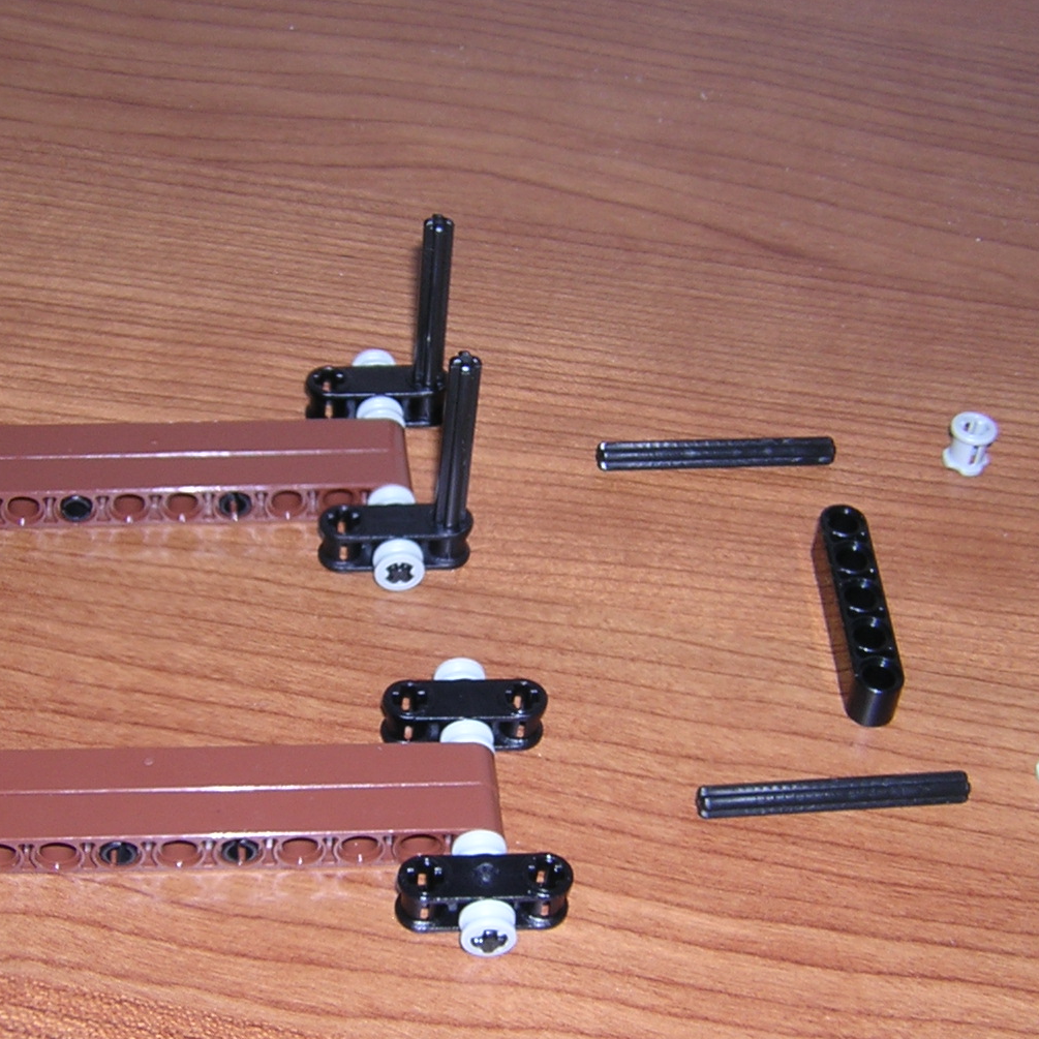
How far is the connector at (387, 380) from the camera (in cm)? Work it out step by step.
Edges: (433, 215), (420, 426)
Real span ≈ 3.4 cm
Span in pixels = √((433 − 420)² + (426 − 215)²) = 211 px
Focal length ≈ 2240 px
Depth = focal length × real span / span in pixels = 2240 × 3.4 / 211 = 36.1 cm
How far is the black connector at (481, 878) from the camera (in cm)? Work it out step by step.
Edges: (396, 895), (569, 890)
Real span ≈ 2.3 cm
Span in pixels = √((569 − 396)² + (895 − 890)²) = 173 px
Depth = focal length × real span / span in pixels = 2240 × 2.3 / 173 = 29.8 cm
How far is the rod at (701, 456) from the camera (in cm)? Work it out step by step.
Edges: (595, 456), (835, 449)
Real span ≈ 3.9 cm
Span in pixels = √((835 − 595)² + (456 − 449)²) = 240 px
Depth = focal length × real span / span in pixels = 2240 × 3.9 / 240 = 36.4 cm
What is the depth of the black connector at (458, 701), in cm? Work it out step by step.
Edges: (381, 711), (545, 711)
Real span ≈ 2.3 cm
Span in pixels = 545 − 381 = 164 px
Depth = focal length × real span / span in pixels = 2240 × 2.3 / 164 = 31.4 cm
